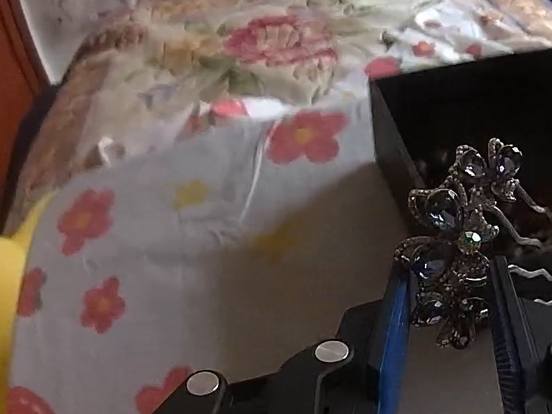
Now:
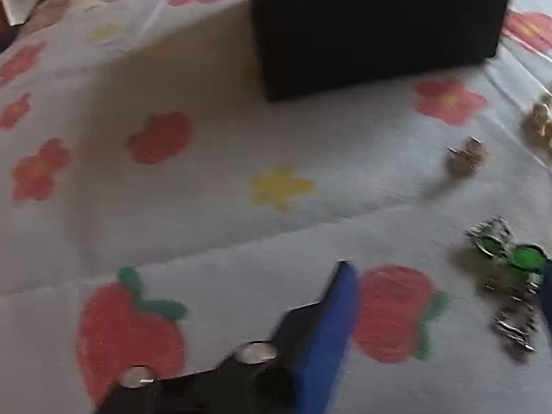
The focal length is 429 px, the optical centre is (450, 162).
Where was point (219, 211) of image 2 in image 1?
out of view
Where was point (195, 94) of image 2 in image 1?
hidden
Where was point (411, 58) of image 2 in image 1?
out of view
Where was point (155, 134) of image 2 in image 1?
hidden
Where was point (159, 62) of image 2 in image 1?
[290, 264]
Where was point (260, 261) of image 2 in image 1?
out of view
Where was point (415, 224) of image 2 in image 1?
out of view
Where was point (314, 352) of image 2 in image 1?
on the gripper
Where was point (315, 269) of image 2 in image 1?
out of view
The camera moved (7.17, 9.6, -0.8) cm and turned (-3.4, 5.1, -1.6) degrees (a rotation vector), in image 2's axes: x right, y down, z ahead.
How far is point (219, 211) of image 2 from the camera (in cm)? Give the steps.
In image 1: out of view, so can't triangulate
Depth by eye ≈ 14.8 cm
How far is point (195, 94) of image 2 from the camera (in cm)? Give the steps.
In image 1: hidden, so can't triangulate
Depth by eye ≈ 19.0 cm
